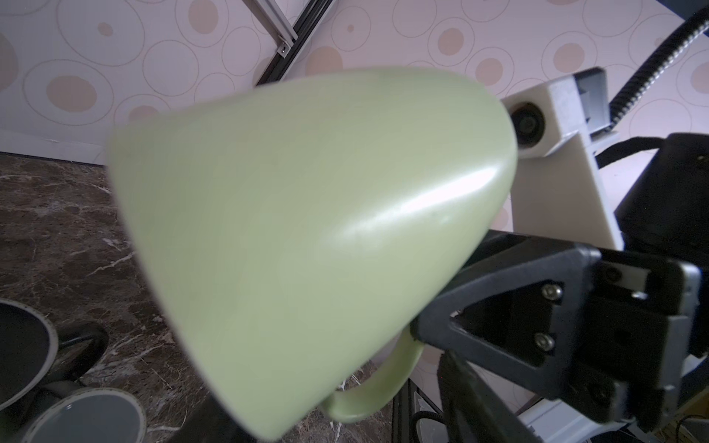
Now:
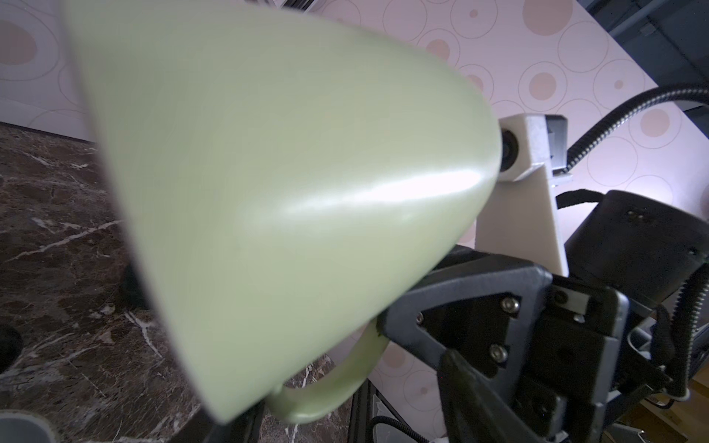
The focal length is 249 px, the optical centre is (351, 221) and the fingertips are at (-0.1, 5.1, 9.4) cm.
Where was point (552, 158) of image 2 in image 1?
[588, 121]
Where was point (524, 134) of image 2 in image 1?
[549, 105]
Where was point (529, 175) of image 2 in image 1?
[562, 147]
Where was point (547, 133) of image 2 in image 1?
[579, 95]
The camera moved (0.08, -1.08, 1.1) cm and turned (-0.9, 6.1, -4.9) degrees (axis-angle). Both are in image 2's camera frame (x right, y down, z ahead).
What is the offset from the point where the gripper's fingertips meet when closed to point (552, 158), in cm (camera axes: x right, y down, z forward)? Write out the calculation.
Same point in image 1: (588, 121)
Lens distortion: small, but non-square pixels can throw off triangulation
Estimated depth ≈ 13.3 cm
Right of the camera ≈ 10.8 cm
Down from the camera ≈ -3.2 cm
Offset = (right, down, depth) − fingertips = (10.8, -3.2, 13.3) − (-0.1, 5.1, 9.4) = (10.9, -8.3, 3.9) cm
Between the fingers? no
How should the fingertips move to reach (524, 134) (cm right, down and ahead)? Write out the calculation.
Same point in image 1: (549, 105)
Lens distortion: small, but non-square pixels can throw off triangulation
Estimated depth ≈ 12.4 cm
Right of the camera ≈ 8.7 cm
Down from the camera ≈ -4.1 cm
Offset = (right, down, depth) − fingertips = (8.7, -4.1, 12.4) − (-0.1, 5.1, 9.4) = (8.8, -9.2, 3.0) cm
Between the fingers? no
